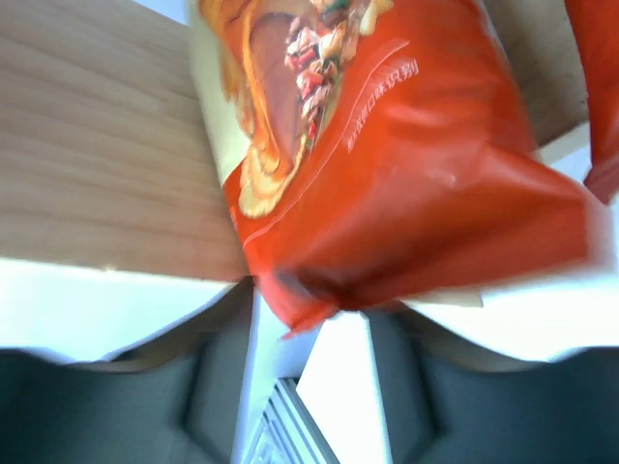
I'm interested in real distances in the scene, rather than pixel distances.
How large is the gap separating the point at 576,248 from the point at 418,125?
4.4 cm

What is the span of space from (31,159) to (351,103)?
160 mm

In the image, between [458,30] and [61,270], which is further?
[61,270]

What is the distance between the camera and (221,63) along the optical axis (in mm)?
199

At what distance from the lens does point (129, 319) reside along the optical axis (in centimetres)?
44.7

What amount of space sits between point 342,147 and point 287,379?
1.898 ft

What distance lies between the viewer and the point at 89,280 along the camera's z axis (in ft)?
0.593

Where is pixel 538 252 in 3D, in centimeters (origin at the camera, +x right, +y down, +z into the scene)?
(5.0, 0.4, 8.3)

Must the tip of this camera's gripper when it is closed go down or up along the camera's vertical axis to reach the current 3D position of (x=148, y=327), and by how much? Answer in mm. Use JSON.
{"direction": "down", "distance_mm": 92}

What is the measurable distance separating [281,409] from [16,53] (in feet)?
1.836

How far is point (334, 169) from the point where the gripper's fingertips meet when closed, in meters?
0.051

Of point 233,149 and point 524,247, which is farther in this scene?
point 233,149

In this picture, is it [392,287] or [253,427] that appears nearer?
[392,287]

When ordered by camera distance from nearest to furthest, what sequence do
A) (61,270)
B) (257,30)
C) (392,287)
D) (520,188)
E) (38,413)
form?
1. (38,413)
2. (520,188)
3. (392,287)
4. (257,30)
5. (61,270)

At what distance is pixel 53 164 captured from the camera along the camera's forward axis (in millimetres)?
183

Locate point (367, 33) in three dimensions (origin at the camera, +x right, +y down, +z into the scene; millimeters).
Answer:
(15, -56, 105)

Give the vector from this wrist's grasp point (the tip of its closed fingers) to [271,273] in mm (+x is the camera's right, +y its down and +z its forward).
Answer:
(-15, -4, 6)

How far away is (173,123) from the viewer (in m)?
0.236

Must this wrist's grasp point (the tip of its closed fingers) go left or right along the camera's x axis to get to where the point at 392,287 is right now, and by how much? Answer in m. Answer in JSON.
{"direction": "right", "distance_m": 0.026}

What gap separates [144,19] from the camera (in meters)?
0.256

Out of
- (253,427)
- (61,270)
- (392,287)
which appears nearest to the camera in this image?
(392,287)

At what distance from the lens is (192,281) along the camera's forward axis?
20.4cm

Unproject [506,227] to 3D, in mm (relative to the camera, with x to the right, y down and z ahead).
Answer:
(44, -2, 87)

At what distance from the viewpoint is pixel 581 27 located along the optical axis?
9.0 centimetres

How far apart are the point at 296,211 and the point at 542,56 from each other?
0.102 m

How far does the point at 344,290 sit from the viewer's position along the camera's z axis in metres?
0.128

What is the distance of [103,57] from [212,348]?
0.220 meters
